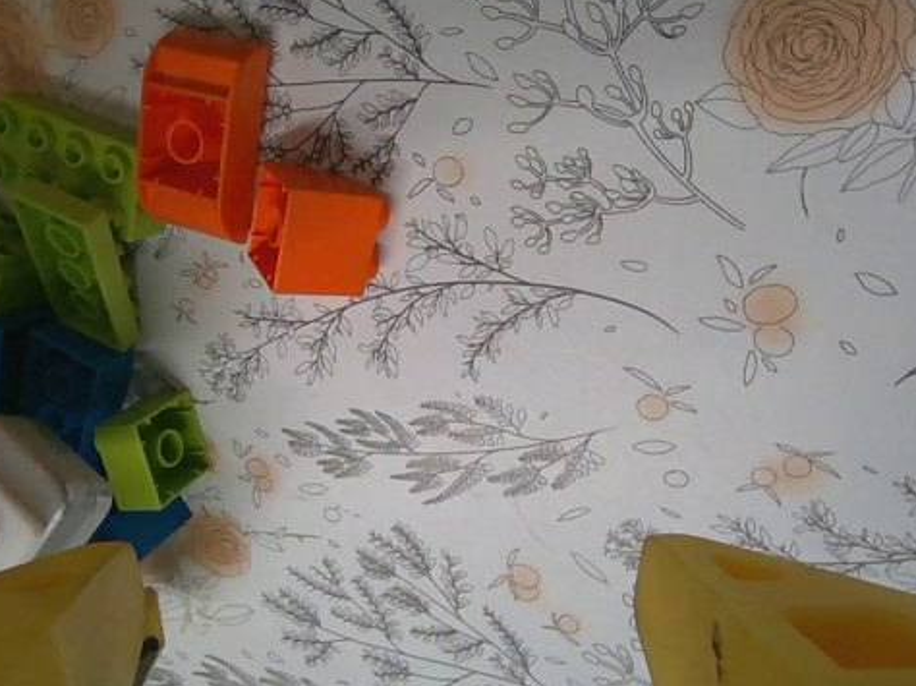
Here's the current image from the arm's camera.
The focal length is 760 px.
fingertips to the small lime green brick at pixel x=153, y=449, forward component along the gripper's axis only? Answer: 14.3 centimeters
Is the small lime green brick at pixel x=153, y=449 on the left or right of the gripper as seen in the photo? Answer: Left
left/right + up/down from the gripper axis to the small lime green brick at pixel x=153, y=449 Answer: 7.9 centimeters left and 9.0 centimeters down
